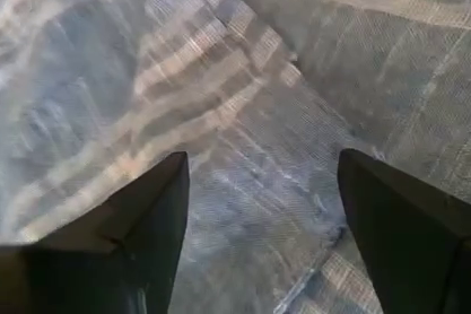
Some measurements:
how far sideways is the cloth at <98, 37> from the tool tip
75 millimetres left.
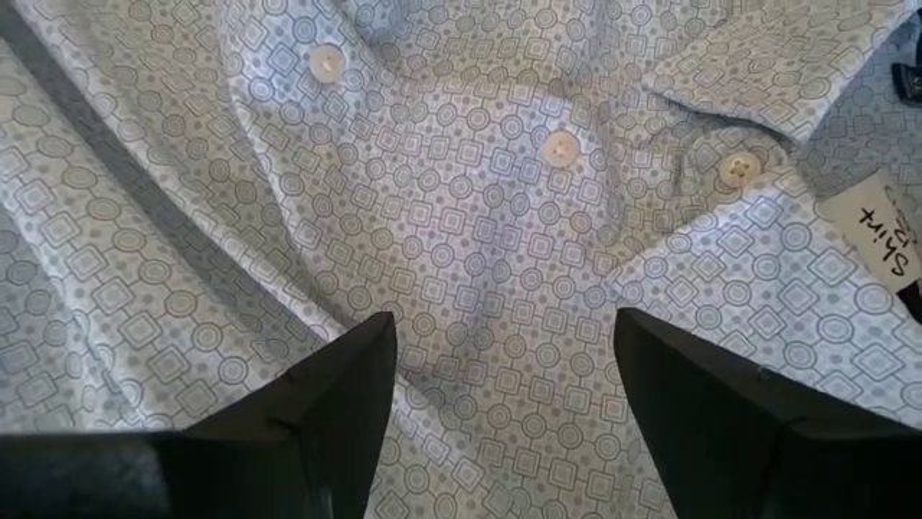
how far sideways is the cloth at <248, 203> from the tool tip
86 millimetres left.
